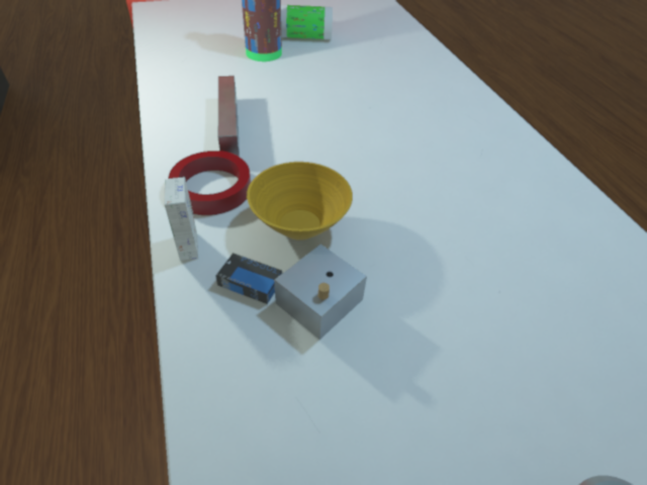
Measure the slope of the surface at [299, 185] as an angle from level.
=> 54 deg
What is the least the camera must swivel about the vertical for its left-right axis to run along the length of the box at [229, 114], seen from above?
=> 81 deg
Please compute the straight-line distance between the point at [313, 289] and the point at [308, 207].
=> 0.15 m
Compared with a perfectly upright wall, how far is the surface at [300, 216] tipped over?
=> 90 deg
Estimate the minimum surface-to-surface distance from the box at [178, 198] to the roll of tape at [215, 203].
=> 0.03 m
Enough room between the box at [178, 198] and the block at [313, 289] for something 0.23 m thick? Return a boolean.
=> false
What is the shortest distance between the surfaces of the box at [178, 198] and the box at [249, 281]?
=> 0.04 m
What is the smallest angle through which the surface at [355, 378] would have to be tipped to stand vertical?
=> 90 deg
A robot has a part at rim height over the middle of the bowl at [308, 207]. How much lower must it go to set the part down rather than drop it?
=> 0.05 m
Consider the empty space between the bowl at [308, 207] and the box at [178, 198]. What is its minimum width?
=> 0.06 m
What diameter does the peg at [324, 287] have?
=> 0.01 m
